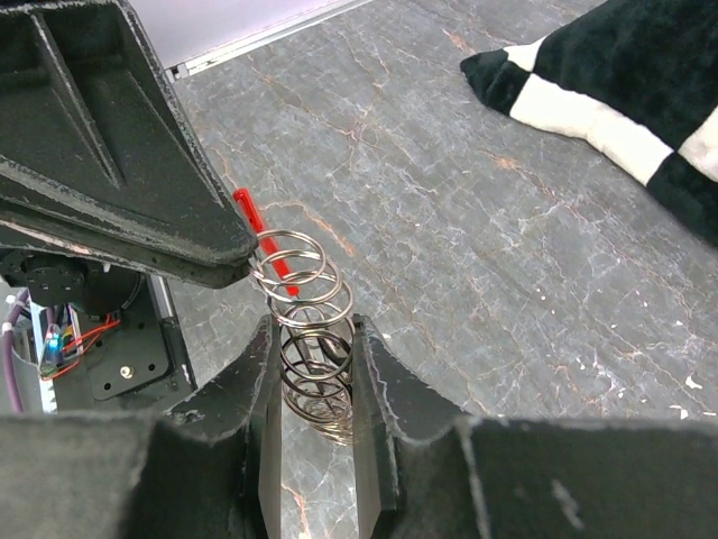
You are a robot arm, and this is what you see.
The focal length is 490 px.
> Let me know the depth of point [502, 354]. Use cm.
39.0 centimeters
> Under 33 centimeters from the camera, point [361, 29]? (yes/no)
No
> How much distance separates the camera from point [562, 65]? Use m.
0.427 meters
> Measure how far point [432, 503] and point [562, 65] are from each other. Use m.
0.464 meters
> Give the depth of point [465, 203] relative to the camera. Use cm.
44.7 centimeters
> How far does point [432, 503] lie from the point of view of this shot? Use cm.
4.0 centimeters
